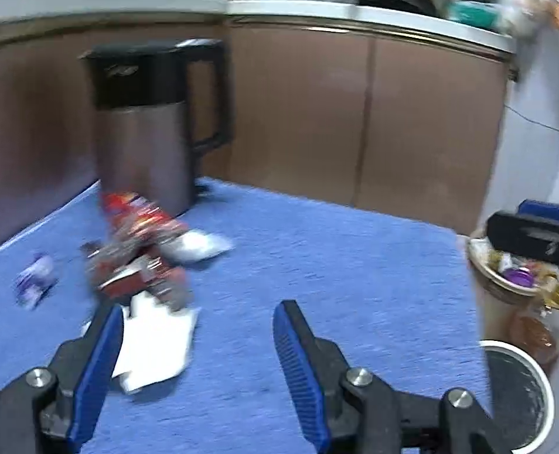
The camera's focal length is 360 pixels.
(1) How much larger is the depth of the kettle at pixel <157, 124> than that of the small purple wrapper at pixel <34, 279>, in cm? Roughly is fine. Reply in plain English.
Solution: Subtracting the depth of the small purple wrapper at pixel <34, 279> from that of the kettle at pixel <157, 124> gives 11 cm.
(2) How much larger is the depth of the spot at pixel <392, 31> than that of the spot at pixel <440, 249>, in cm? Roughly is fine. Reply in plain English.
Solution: Subtracting the depth of the spot at pixel <440, 249> from that of the spot at pixel <392, 31> gives 43 cm.
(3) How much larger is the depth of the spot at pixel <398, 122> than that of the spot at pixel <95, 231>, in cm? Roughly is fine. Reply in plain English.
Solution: Subtracting the depth of the spot at pixel <95, 231> from that of the spot at pixel <398, 122> gives 59 cm.
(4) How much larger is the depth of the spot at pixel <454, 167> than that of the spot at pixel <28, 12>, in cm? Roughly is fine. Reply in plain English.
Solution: Subtracting the depth of the spot at pixel <28, 12> from that of the spot at pixel <454, 167> gives 72 cm.
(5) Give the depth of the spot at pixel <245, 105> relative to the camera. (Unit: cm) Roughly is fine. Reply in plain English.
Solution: The spot at pixel <245, 105> is at a depth of 112 cm.
